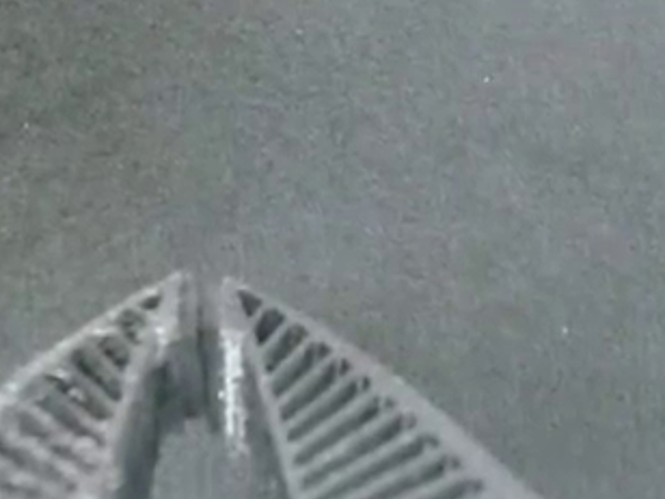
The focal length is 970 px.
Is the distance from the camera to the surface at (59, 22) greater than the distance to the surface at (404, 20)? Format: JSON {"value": false}
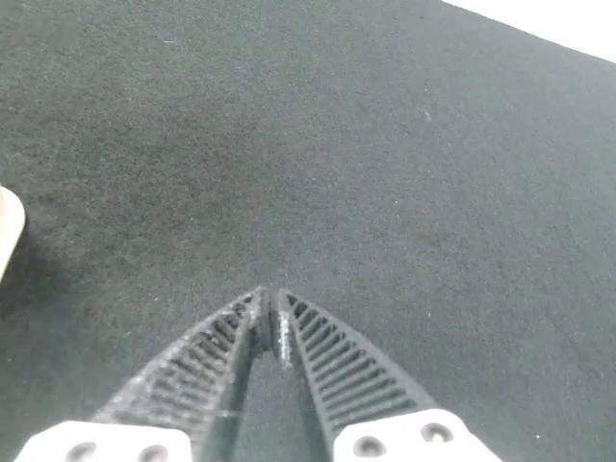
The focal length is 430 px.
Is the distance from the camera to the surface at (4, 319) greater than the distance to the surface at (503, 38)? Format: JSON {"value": false}
